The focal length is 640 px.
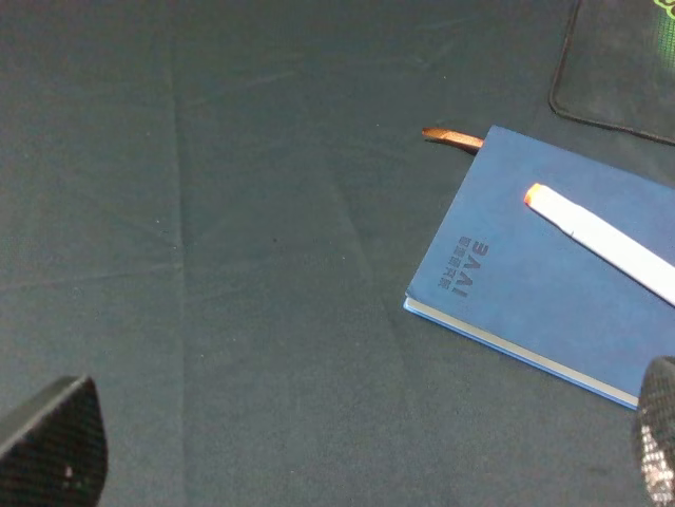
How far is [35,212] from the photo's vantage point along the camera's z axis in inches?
16.87

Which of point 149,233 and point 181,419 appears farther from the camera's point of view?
point 149,233

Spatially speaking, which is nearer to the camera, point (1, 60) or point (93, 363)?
point (93, 363)

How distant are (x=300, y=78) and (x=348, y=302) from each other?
0.198m

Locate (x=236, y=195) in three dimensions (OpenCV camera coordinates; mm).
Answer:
(-73, -42, 436)

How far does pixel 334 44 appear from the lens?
515 mm

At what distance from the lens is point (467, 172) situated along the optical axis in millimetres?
425

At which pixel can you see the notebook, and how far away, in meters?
[527, 297], 0.377 meters

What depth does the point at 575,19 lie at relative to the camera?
20.86 inches

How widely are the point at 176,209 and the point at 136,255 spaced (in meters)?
0.041

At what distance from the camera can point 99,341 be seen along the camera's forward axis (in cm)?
38.0

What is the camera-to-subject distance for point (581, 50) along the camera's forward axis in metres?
0.512

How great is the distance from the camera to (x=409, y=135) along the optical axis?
465mm

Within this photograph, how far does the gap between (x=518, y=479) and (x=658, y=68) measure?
344mm

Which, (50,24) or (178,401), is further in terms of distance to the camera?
(50,24)

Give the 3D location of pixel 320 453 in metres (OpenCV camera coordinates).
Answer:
(-0.013, 0.106, 0.346)

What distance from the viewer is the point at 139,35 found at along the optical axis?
52.0 centimetres

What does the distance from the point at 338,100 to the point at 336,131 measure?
1.20 inches
